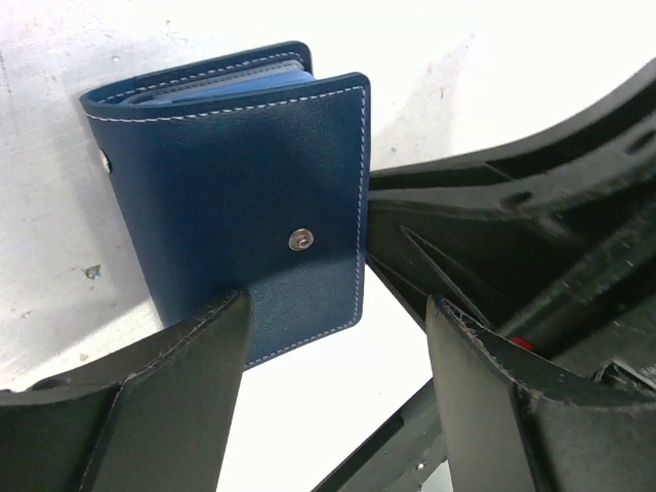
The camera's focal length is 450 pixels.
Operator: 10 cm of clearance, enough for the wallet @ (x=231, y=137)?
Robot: yes
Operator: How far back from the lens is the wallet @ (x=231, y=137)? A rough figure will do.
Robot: Maybe 12 cm.
